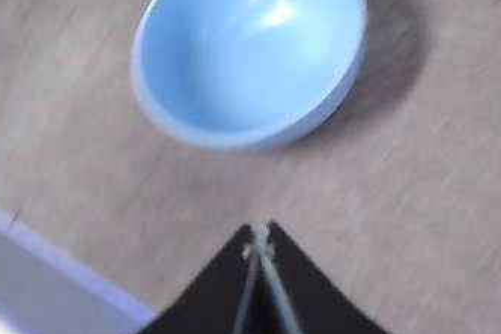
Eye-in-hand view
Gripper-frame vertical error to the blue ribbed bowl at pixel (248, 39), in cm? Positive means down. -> 4.1
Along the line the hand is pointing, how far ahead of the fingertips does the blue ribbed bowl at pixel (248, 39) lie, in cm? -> 30.2
